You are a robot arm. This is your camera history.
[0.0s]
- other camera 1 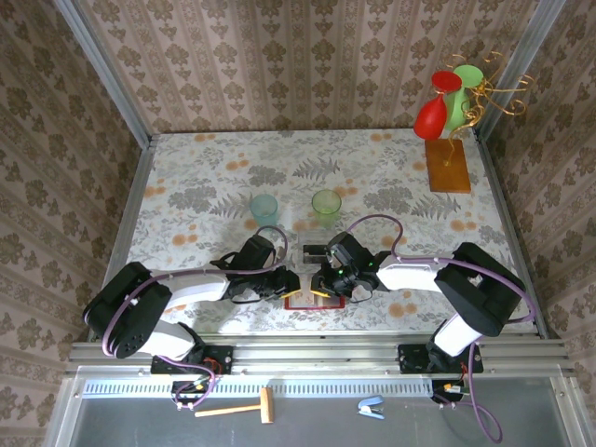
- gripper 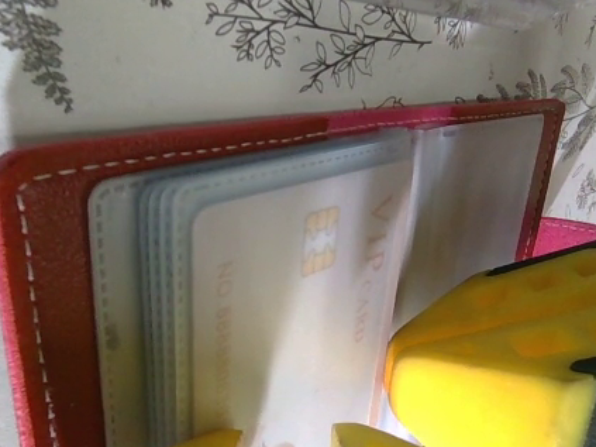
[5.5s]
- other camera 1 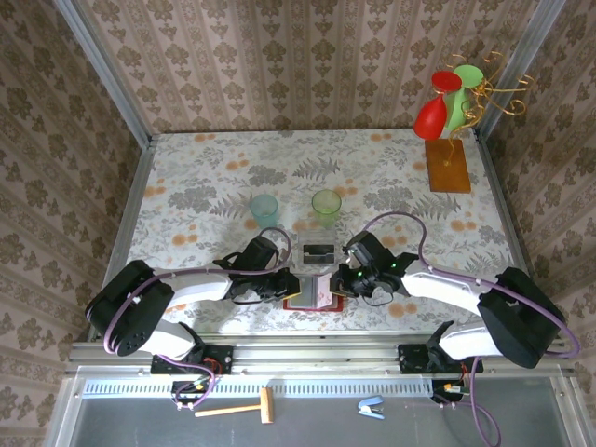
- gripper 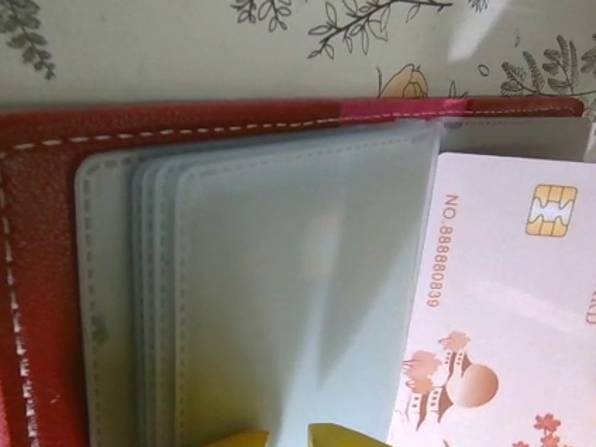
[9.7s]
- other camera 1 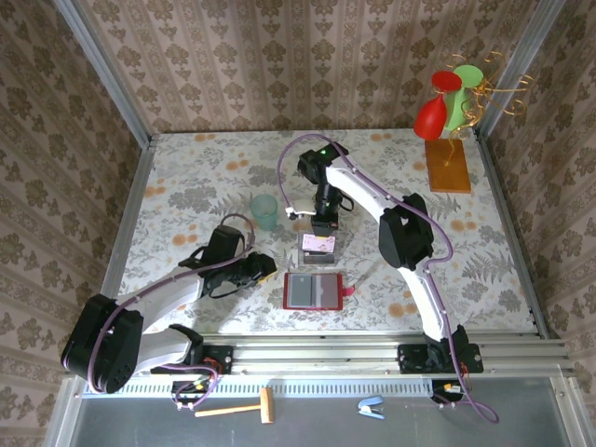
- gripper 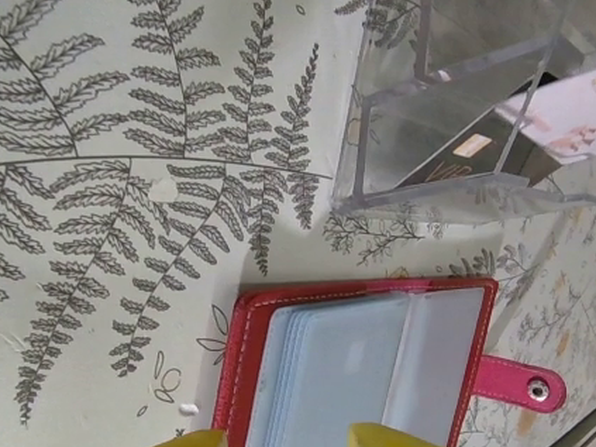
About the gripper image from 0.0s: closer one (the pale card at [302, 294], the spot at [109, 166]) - The spot at [109, 166].
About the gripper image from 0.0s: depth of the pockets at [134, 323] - 75 millimeters.
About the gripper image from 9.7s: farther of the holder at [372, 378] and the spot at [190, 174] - The holder at [372, 378].
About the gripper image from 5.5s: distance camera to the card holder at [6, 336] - 61 millimeters.
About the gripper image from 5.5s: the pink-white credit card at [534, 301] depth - 121 millimeters.
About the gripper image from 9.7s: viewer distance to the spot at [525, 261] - 295 millimeters.
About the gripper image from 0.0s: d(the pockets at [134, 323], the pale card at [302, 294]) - 30 millimeters.
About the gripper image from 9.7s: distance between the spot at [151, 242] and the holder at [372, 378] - 95 millimeters.
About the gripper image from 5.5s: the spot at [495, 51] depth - 131 millimeters.
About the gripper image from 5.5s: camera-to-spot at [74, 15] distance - 62 millimeters.
